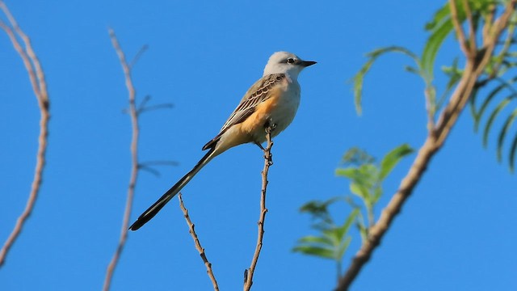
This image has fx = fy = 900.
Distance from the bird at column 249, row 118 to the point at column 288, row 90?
5.0 cm

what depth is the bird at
85.5 cm

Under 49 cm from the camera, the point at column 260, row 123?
No

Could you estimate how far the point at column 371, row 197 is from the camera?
38.3 cm

